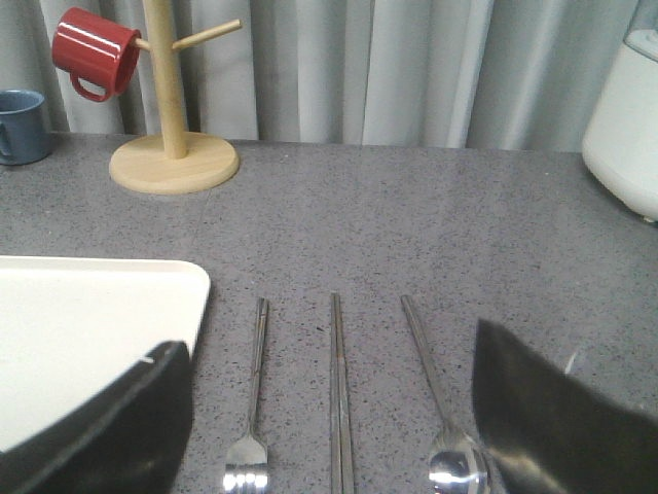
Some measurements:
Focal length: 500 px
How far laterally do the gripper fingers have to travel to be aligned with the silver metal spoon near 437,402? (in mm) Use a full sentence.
To line the gripper up with the silver metal spoon near 437,402, it needs to move 73 millimeters to the right.
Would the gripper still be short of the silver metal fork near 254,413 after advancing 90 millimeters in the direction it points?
yes
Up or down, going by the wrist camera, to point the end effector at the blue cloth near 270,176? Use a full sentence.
I can't answer that: there isn't a blue cloth in the photo.
